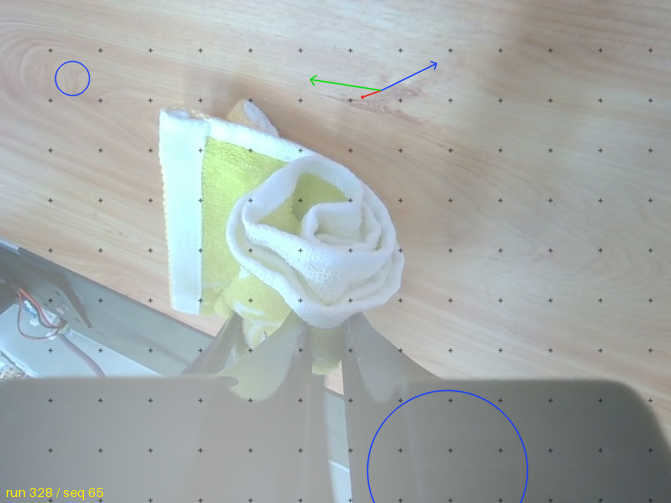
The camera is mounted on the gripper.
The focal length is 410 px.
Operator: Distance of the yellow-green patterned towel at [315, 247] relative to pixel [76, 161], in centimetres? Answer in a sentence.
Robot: In the real scene, pixel [76, 161] and the yellow-green patterned towel at [315, 247] are separated by 16.9 cm, point to point.
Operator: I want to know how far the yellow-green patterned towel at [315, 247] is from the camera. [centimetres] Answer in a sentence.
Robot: The camera sees the yellow-green patterned towel at [315, 247] at a depth of 11.3 cm.
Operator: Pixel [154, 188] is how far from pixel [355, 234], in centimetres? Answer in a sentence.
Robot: The straight-line distance between pixel [355, 234] and pixel [154, 188] is 12.2 cm.
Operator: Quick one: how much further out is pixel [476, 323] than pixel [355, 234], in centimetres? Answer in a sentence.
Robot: Pixel [476, 323] is farther from the camera than pixel [355, 234] by 4.0 cm.
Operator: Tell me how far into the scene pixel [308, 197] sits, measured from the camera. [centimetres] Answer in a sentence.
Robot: Pixel [308, 197] appears at a camera distance of 13.5 cm.
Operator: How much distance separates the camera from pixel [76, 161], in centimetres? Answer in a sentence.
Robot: Along the camera's viewing axis, pixel [76, 161] is 21.1 cm out.
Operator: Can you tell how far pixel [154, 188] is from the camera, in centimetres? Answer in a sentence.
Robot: Pixel [154, 188] appears at a camera distance of 19.8 cm.
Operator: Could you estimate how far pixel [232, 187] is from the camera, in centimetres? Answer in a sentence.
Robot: From the viewpoint of this photo, pixel [232, 187] is 14.5 cm away.
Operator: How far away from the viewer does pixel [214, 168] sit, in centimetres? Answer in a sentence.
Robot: The camera sees pixel [214, 168] at a depth of 14.2 cm.
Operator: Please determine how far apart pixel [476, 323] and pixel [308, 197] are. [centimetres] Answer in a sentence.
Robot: Between pixel [476, 323] and pixel [308, 197], the distance is 8.7 cm.
